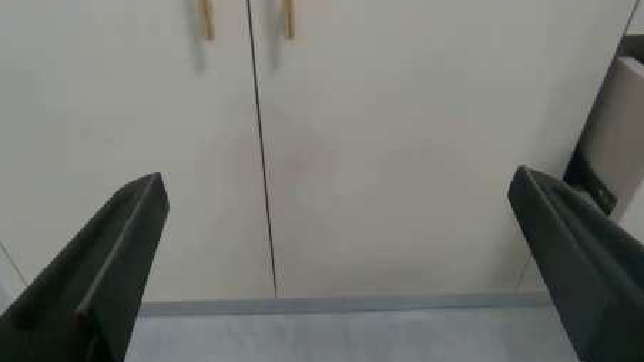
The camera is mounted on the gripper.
> Find the real distance, not the image one, between the cabinet doors located at <265, 101> and pixel <185, 137>. I need it in meters. Tell me briefly.
From the cabinet doors located at <265, 101> to pixel <185, 137> it is 0.109 meters.
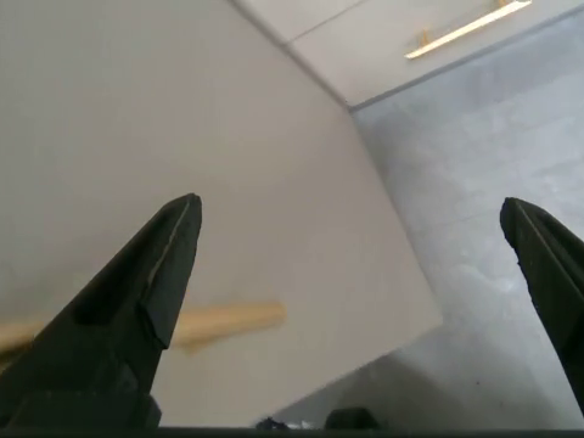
> Find the real distance, not the image one, between pixel <542, 195> and pixel <400, 403>. I need it in meters. Tell me briefly.
From pixel <542, 195> to pixel <400, 403> it is 0.423 meters.
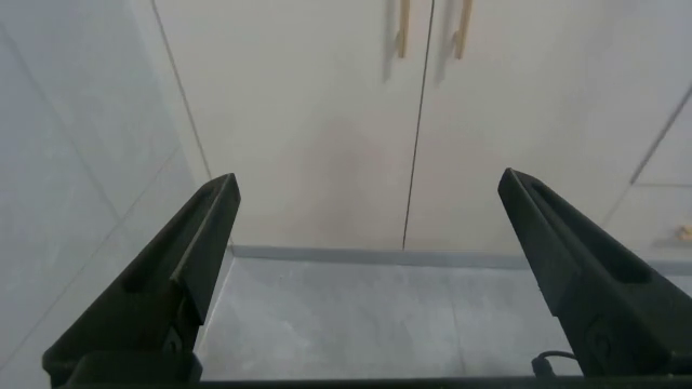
> Find the real distance, not the image one, between the doors located at <314, 108> and pixel <384, 247>. I need it in meters. Tell me briefly.
From the doors located at <314, 108> to pixel <384, 247> it is 0.366 meters.
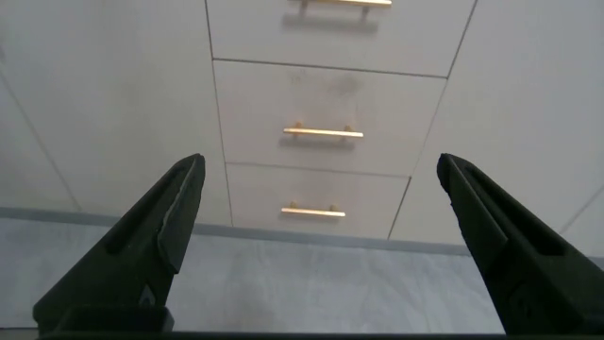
> Find the real distance, not the image one, between the drawers located at <325, 99> and pixel <302, 315>. I need it in meters. Tell me briefly.
From the drawers located at <325, 99> to pixel <302, 315> it is 0.502 meters.
